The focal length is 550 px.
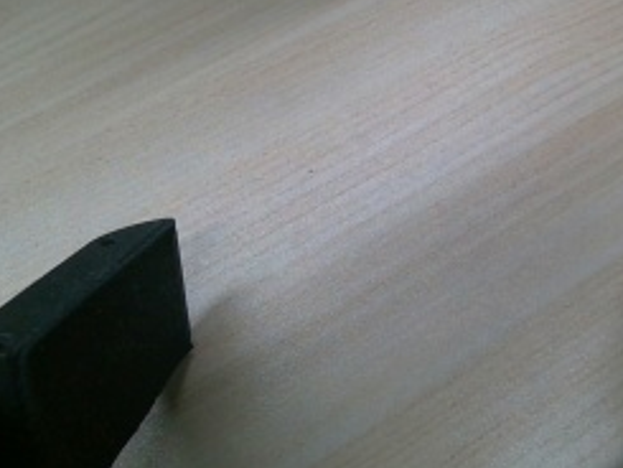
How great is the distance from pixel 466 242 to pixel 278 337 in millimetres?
41

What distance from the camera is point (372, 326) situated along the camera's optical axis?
103 mm

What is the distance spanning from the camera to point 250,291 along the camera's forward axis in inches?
4.34

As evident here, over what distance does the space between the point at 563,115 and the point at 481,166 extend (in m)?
0.024

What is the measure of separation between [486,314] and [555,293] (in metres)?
0.014

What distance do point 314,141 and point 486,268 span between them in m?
0.046

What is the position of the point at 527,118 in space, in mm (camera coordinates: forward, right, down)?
(117, 48, -26)

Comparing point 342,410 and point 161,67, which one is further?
point 161,67

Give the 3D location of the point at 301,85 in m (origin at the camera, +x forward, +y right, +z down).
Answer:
(0.130, -0.002, -0.035)

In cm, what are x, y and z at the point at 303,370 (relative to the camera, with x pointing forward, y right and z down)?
(10.2, -0.1, 2.5)

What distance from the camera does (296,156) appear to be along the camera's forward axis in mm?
121

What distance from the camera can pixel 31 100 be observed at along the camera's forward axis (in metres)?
0.137

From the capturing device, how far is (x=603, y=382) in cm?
9.2

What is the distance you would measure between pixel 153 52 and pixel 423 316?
3.61 inches

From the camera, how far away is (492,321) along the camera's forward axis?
0.329 feet

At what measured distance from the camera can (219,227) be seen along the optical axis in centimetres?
11.7

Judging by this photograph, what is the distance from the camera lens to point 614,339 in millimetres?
95

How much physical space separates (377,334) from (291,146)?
0.150 ft

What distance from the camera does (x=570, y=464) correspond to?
88mm
